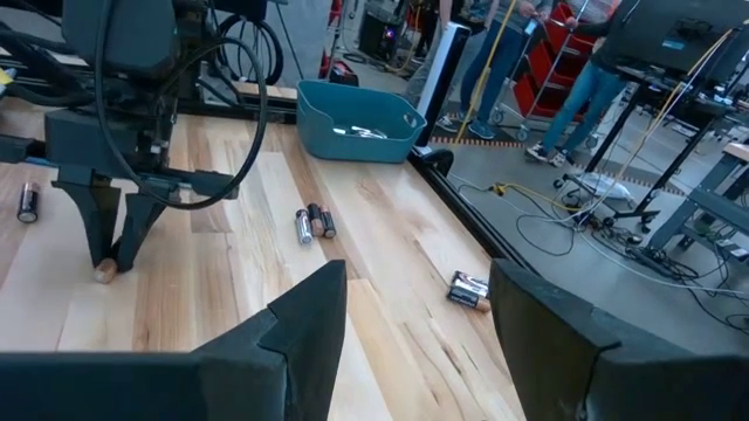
### What is the Euclidean distance from the gripper fingertips to the small dark battery at x=27, y=215?
a: 8.8 centimeters b: 39.9 centimeters c: 18.7 centimeters
b

